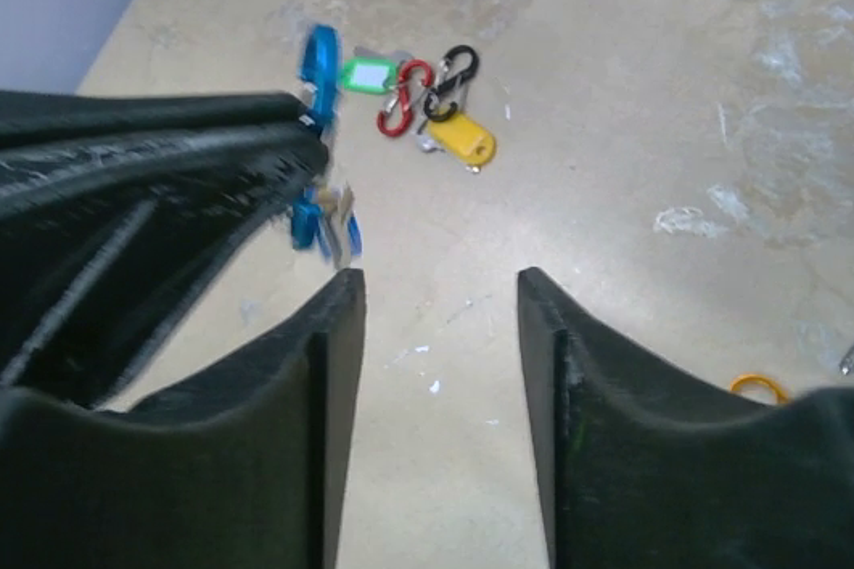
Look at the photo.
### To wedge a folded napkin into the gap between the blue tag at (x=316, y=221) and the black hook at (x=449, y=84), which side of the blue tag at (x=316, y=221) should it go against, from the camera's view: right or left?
Right.

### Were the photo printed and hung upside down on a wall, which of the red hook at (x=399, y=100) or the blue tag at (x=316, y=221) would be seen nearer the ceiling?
The blue tag.

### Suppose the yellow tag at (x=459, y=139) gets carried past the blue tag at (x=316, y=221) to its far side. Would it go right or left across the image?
Left.

